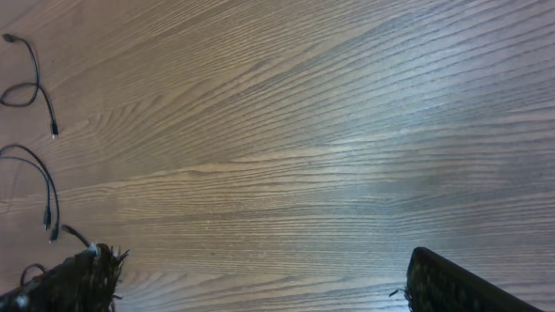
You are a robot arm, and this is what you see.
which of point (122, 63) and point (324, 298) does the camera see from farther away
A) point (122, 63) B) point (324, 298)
A
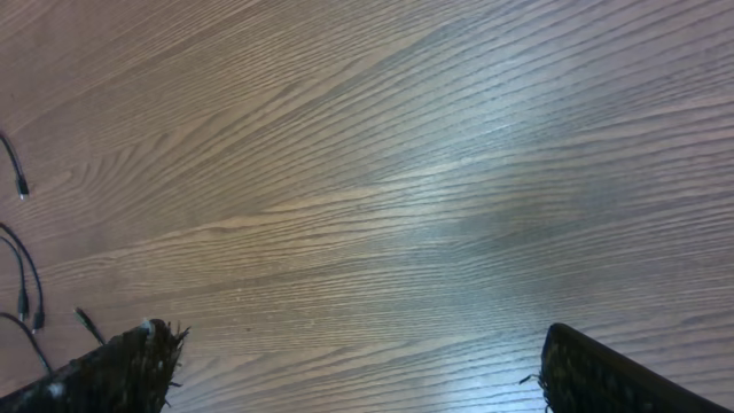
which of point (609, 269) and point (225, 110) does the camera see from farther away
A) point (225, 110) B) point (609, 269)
A
